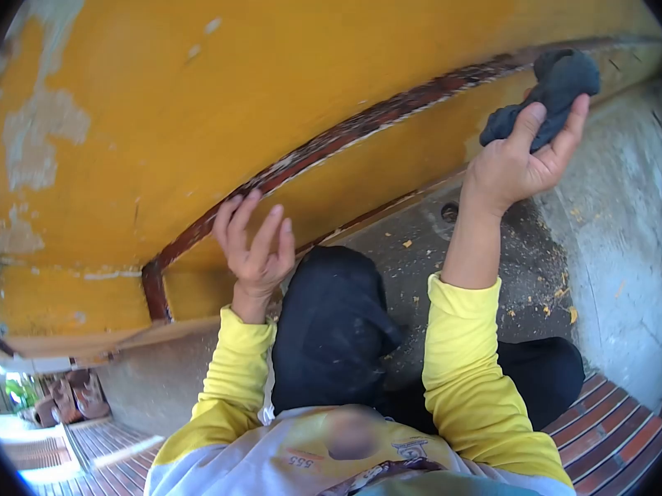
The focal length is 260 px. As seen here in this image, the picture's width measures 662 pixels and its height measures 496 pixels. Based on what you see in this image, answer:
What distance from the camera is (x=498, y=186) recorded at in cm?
16.9

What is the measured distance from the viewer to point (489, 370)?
0.237 m

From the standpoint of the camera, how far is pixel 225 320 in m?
0.337

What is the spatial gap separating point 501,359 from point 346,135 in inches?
13.11

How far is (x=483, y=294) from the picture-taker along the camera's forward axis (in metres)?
0.229

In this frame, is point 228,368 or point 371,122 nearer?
point 371,122

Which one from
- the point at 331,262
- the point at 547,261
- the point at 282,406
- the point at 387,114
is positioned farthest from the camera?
the point at 547,261

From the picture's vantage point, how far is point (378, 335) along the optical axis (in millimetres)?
327

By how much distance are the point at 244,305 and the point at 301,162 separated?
0.205 meters

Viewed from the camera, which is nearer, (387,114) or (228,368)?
(387,114)

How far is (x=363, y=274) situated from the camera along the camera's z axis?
29.6 cm

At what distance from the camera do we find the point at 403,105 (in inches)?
8.99

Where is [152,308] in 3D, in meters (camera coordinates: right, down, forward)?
(-0.293, 0.102, 0.335)

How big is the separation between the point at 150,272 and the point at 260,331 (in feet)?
0.714

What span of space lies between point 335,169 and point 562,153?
0.238 metres

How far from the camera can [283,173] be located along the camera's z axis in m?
0.276

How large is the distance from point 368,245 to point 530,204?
44.3cm

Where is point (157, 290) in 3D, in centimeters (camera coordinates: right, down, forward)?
(-29.2, 7.4, 35.2)

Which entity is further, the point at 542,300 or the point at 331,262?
the point at 542,300

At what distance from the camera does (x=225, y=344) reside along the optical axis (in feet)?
1.079

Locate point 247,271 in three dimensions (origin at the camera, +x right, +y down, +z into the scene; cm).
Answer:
(-9.8, 2.7, 28.6)

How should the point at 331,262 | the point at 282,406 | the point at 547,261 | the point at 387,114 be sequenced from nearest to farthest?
the point at 387,114 → the point at 331,262 → the point at 282,406 → the point at 547,261

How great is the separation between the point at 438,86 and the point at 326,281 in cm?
25.0
